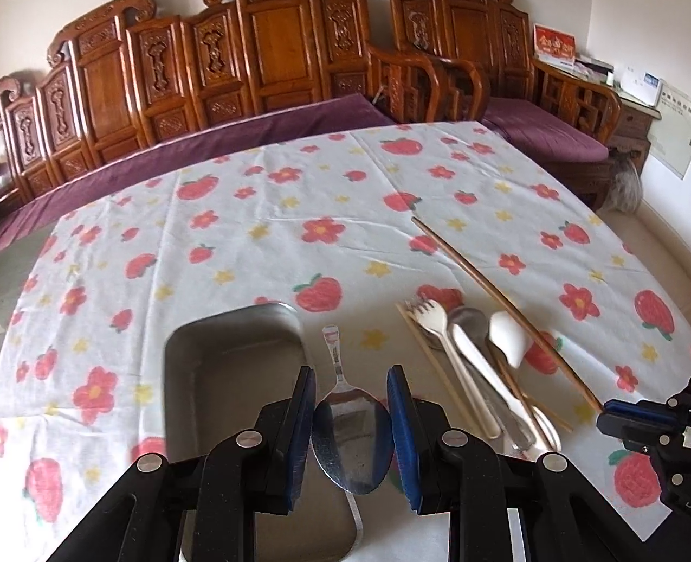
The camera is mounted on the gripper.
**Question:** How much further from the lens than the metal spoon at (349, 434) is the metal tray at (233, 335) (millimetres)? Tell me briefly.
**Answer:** 183mm, approximately.

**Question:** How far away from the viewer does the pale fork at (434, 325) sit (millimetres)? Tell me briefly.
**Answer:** It's about 286mm away.

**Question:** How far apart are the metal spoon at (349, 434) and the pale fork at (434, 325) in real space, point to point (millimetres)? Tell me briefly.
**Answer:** 195mm

